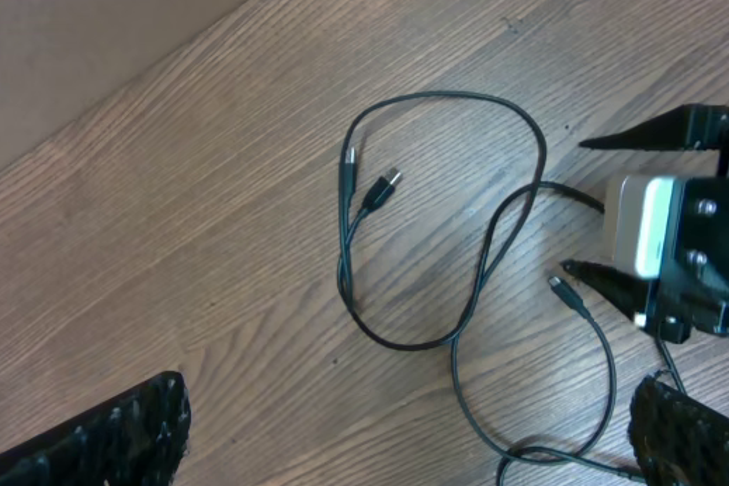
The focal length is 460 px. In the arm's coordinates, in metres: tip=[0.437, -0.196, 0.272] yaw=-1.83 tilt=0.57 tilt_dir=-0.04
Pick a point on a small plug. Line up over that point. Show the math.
Small plug: at (381, 190)
Where the gripper would land: (461, 312)
Error right in the image: about -0.064 m
Error up in the image: about 0.099 m
Image right, in the arm's axes = (cos(yaw), sin(yaw)) = (cos(-1.83), sin(-1.83)) = (-0.256, -0.967)
Image up, in the arm's axes = (-sin(yaw), cos(yaw)) = (0.967, -0.256)
Move = error right * image right + error up * image up = -0.064 * (-0.256, -0.967) + 0.099 * (0.967, -0.256) = (0.112, 0.037) m
Goal = tip + move = (0.437, -0.196) + (0.112, 0.037) = (0.549, -0.159) m
Length of the move = sqrt(0.112^2 + 0.037^2) = 0.118 m
Lined up before moving (within 0.02 m)? 0.118 >= 0.02, so no
